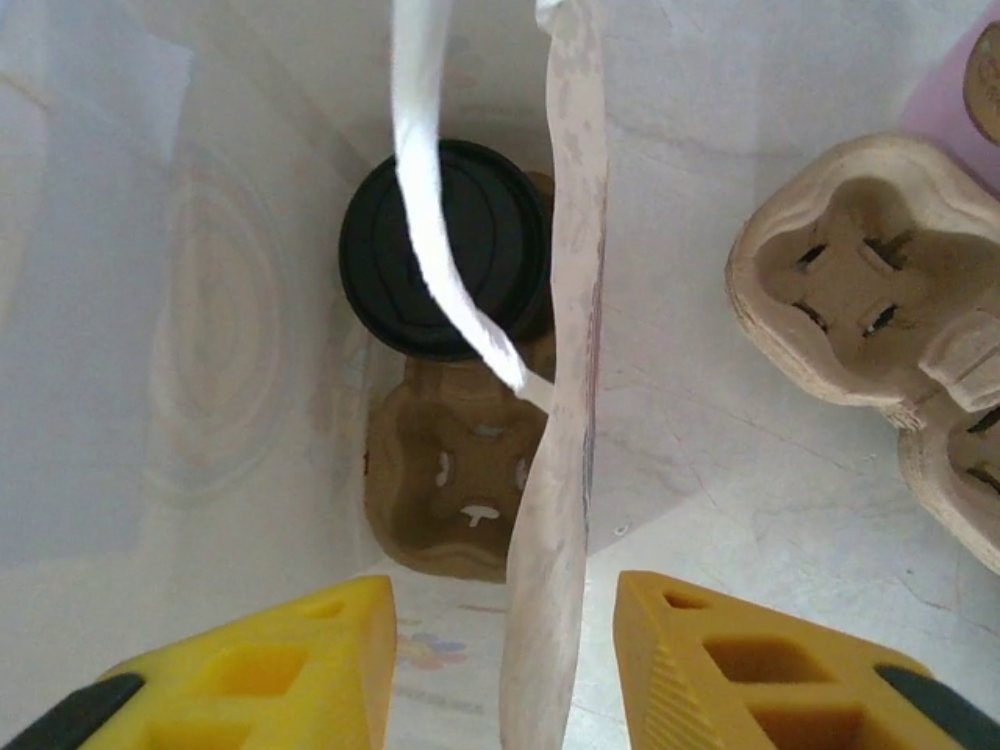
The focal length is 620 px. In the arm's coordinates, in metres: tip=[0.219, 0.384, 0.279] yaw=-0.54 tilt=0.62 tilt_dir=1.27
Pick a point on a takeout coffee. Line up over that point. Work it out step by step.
Takeout coffee: pixel (497, 235)
Spot straight below the gripper: (581, 504)
Error right in the picture ≈ -0.022 m
Error up in the picture ≈ 0.108 m
Picture right, in the arm's axes = (cos(yaw), sin(yaw)) = (cos(-0.54), sin(-0.54)) = (0.858, -0.514)
Picture up, in the arm's axes = (-sin(yaw), cos(yaw)) = (0.514, 0.858)
Move = error right × picture right + error up × picture up = -0.022 × (0.858, -0.514) + 0.108 × (0.514, 0.858) = (0.037, 0.104) m
Target = tip + move = (0.219, 0.384) + (0.037, 0.104) = (0.256, 0.488) m
Distance to move = √(0.037² + 0.104²) = 0.110 m
Already lined up (within 0.02 m)? 0.110 ≥ 0.02, so no
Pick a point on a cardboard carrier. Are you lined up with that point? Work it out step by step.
Cardboard carrier: pixel (453, 486)
Spot straight below the gripper: (581, 504)
Error right in the picture ≈ -0.068 m
Error up in the picture ≈ 0.010 m
Picture right, in the arm's axes = (cos(yaw), sin(yaw)) = (cos(-0.54), sin(-0.54)) = (0.858, -0.514)
Picture up, in the arm's axes = (-sin(yaw), cos(yaw)) = (0.514, 0.858)
Move = error right × picture right + error up × picture up = -0.068 × (0.858, -0.514) + 0.010 × (0.514, 0.858) = (-0.053, 0.044) m
Target = tip + move = (0.219, 0.384) + (-0.053, 0.044) = (0.166, 0.428) m
Distance to move = √((-0.053)² + 0.044²) = 0.069 m
Lined up (within 0.02 m)? 0.069 ≥ 0.02, so no
